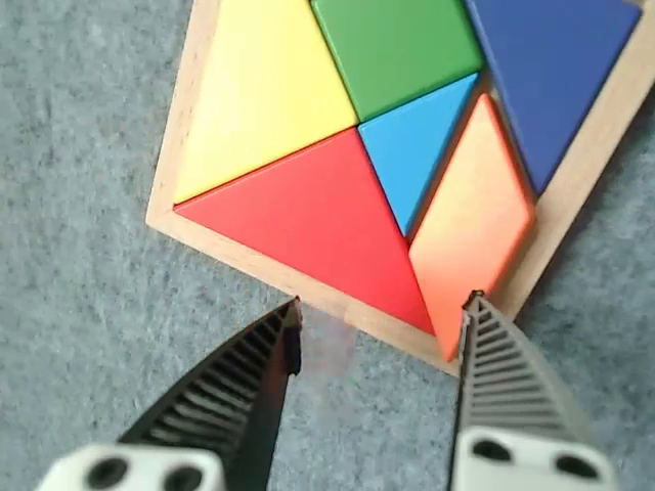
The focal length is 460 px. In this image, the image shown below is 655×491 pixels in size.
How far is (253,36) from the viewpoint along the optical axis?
13.2 cm

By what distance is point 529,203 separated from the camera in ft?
0.391

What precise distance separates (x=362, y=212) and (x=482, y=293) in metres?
0.040

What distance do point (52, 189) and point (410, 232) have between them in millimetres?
142

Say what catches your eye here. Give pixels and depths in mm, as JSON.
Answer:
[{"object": "tray", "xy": [169, 210], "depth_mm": 157}]

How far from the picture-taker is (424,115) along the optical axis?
12.3 centimetres

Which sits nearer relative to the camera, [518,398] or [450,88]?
[518,398]

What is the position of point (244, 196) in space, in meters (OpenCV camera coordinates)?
(-0.026, -0.015, 0.146)

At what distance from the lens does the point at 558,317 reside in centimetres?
13.6

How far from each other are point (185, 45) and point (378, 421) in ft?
0.456

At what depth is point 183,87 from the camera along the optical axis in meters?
0.143

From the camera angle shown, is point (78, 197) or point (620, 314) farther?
point (78, 197)

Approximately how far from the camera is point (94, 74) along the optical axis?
0.534ft

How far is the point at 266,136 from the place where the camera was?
138 mm

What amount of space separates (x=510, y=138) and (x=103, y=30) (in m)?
0.136

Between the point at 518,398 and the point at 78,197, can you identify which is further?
the point at 78,197

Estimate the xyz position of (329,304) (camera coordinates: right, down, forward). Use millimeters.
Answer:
(1, 19, 148)

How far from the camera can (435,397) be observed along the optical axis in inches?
6.09
